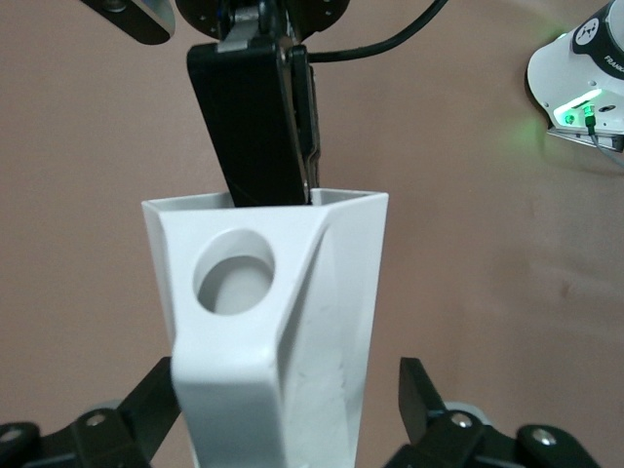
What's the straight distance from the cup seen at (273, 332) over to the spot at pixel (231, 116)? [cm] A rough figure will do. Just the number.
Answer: 9
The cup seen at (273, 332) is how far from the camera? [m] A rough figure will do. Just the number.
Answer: 0.10
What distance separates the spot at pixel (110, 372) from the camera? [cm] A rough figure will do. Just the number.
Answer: 48
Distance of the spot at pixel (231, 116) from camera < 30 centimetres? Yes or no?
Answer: Yes.
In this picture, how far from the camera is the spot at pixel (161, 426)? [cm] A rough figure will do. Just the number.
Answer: 13
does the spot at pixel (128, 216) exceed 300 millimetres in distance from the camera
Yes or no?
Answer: Yes.
